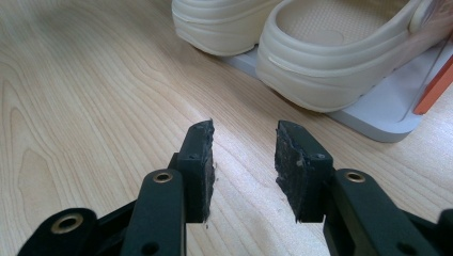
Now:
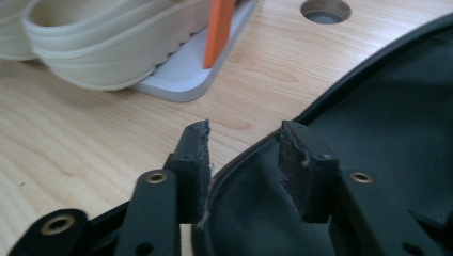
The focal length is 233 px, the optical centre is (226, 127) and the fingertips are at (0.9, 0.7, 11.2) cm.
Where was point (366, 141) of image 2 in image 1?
out of view
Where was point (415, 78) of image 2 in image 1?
out of view
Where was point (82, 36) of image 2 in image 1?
[339, 60]
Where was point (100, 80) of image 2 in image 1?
[319, 101]
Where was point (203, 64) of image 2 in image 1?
[414, 108]
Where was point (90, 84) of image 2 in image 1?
[306, 102]
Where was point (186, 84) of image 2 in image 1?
[396, 126]
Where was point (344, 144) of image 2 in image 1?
out of view
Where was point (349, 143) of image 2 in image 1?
out of view
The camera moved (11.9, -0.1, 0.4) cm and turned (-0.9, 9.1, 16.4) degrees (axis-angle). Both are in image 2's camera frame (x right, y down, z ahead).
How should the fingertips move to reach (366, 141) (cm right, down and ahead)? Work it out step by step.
In image 1: out of view, so can't triangulate
Estimated depth ~ 14.2 cm
Right of the camera ~ 8.7 cm
Down from the camera ~ 0.8 cm
From the fingertips = (right, down, depth) - fingertips = (8.7, 0.8, 14.2) - (0.9, 0.7, 11.2) = (7.8, 0.1, 3.0) cm
If I closed now, would that point be between the fingertips? no
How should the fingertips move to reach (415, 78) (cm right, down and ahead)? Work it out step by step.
In image 1: out of view, so can't triangulate
Estimated depth ~ 15.4 cm
Right of the camera = (x - centre x) * depth / focal length = (415 - 226) * 15.4 / 233 = 12.5 cm
Down from the camera = (y - centre y) * depth / focal length = (78 - 127) * 15.4 / 233 = -3.2 cm
From the fingertips = (right, down, depth) - fingertips = (12.5, -3.2, 15.4) - (0.9, 0.7, 11.2) = (11.6, -3.9, 4.2) cm
If I closed now, would that point be between the fingertips? no
